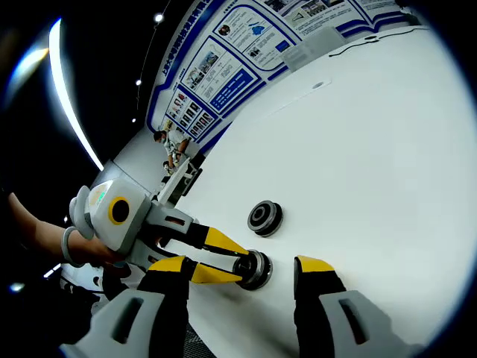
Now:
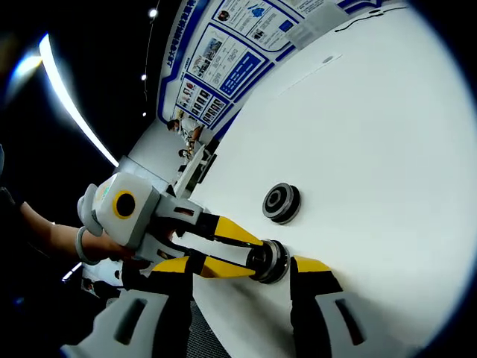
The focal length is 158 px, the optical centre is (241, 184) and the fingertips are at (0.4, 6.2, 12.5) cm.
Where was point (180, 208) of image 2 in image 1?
[171, 217]
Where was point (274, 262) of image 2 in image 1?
[258, 270]
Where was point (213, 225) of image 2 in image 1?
[203, 235]
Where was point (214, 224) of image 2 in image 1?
[204, 233]
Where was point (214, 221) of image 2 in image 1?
[204, 231]
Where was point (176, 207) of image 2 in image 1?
[167, 216]
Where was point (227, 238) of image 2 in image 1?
[216, 247]
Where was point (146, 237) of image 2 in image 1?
[137, 243]
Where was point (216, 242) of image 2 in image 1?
[204, 250]
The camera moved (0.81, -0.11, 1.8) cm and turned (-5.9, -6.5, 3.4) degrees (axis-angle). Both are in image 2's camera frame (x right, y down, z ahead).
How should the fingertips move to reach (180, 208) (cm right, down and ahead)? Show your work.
Match in image 1: (171, 217)
Lens distortion: too large to triangulate
Depth by eye ~ 16.2 cm
Right of the camera ~ -6.6 cm
Down from the camera ~ 2.6 cm
Offset = (right, down, depth) - fingertips = (-6.6, 2.6, 16.2) - (0.4, 6.2, 12.5) = (-7.0, -3.6, 3.7) cm
Between the fingers? no
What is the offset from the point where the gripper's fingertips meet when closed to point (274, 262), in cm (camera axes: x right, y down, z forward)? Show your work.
Match in image 1: (258, 270)
Lens distortion: too large to triangulate
Depth by eye ~ 11.8 cm
Right of the camera ~ 2.8 cm
Down from the camera ~ 6.5 cm
Offset = (right, down, depth) - fingertips = (2.8, 6.5, 11.8) - (0.4, 6.2, 12.5) = (2.4, 0.3, -0.7) cm
Between the fingers? maybe
